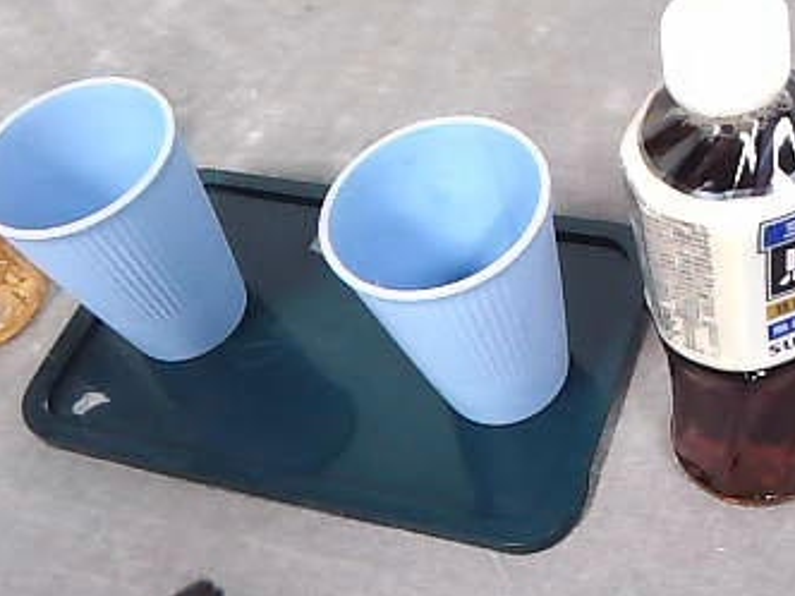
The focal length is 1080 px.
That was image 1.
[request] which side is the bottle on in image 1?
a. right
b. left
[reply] a. right
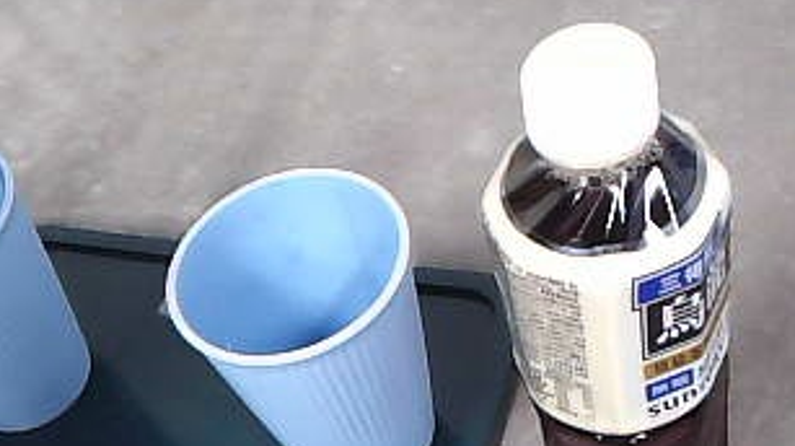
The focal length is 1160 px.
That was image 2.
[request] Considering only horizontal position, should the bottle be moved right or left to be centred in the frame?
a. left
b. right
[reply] a. left
